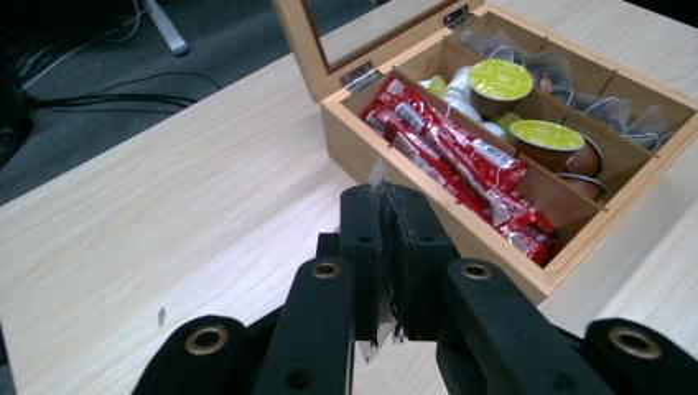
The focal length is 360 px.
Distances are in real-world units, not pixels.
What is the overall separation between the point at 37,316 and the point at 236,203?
7.54 inches

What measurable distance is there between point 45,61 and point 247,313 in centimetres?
201.8

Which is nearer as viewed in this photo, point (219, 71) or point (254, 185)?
point (254, 185)

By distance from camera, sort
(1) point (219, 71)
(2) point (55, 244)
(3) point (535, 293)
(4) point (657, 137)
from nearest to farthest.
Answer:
(3) point (535, 293) < (4) point (657, 137) < (2) point (55, 244) < (1) point (219, 71)

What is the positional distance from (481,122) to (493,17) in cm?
13.6

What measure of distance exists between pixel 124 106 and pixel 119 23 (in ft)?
2.065

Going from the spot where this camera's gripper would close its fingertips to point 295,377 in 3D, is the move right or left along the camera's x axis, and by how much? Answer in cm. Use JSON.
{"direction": "left", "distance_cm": 1.7}

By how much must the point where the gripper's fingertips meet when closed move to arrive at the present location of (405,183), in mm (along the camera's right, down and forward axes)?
(34, -19, 165)

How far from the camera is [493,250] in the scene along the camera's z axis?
0.234 m

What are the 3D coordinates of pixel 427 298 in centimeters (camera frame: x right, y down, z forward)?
(1.8, 2.3, 8.2)

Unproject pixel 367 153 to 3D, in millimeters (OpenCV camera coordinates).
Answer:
(16, -37, 303)

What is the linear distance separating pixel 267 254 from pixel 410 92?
0.190 meters

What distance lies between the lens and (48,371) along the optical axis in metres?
0.281

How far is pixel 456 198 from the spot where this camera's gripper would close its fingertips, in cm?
16.2

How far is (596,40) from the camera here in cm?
45.7

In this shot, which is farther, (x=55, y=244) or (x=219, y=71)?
(x=219, y=71)

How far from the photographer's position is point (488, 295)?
0.218ft

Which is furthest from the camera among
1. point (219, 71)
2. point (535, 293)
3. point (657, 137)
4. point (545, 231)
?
point (219, 71)

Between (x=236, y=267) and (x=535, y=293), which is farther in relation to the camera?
(x=236, y=267)

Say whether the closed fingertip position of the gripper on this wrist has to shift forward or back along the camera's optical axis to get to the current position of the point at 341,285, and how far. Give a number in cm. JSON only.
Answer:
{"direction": "back", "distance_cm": 4.5}

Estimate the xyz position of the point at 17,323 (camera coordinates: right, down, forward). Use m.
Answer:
(-0.284, 0.108, 0.305)

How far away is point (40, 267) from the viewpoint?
33.1 centimetres

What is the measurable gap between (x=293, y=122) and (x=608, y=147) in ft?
0.999

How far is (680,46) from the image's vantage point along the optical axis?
1.444 ft

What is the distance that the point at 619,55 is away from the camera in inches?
17.30

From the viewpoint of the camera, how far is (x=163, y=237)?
340 mm

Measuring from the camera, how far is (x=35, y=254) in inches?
13.37
